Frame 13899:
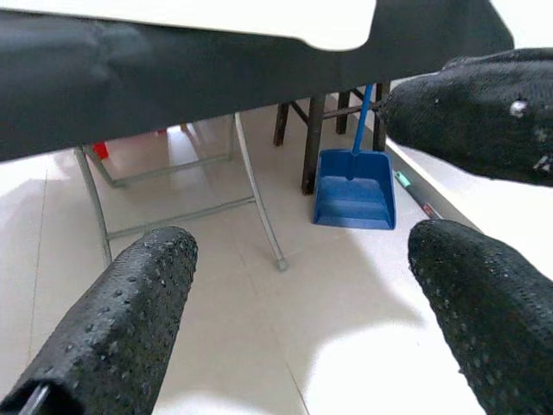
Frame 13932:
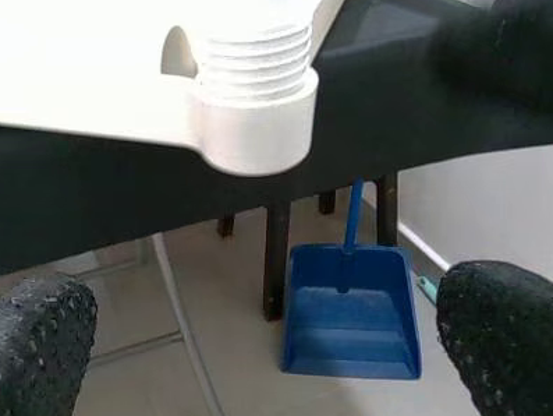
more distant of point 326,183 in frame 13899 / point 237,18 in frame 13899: point 326,183 in frame 13899
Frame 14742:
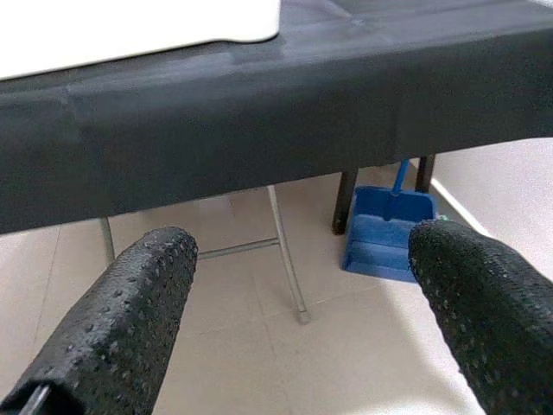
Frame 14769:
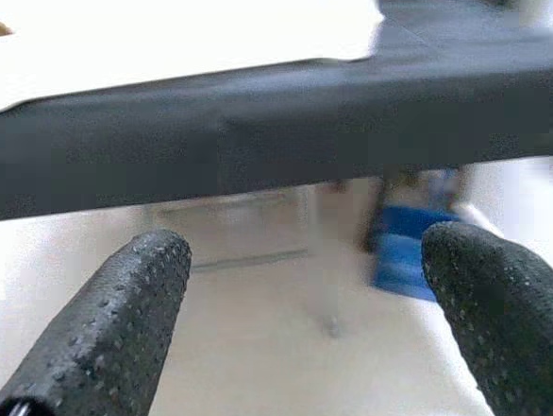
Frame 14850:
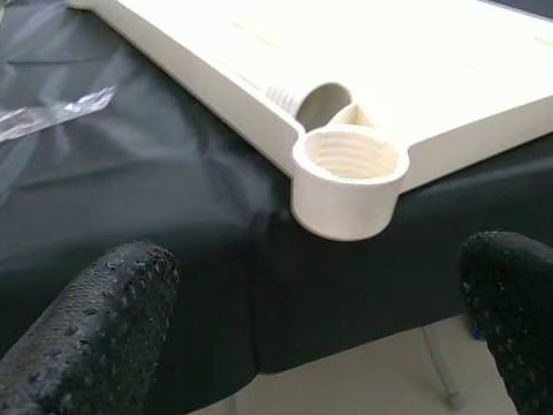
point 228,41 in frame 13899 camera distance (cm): 36.7
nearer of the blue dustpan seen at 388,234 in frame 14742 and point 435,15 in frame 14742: point 435,15 in frame 14742
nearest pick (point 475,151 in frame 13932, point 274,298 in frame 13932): point 475,151 in frame 13932
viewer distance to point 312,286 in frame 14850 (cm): 27.9
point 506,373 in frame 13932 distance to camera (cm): 8.4
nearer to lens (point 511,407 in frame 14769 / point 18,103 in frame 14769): point 511,407 in frame 14769
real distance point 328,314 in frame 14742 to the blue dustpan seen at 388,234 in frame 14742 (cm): 31.0
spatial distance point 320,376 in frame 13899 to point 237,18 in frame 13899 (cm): 75.6
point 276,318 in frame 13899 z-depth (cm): 89.6
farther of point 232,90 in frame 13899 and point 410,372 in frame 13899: point 410,372 in frame 13899
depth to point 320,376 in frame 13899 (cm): 80.7
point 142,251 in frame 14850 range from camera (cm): 8.9
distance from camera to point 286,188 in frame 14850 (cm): 28.9
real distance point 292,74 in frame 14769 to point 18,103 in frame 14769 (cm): 24.5
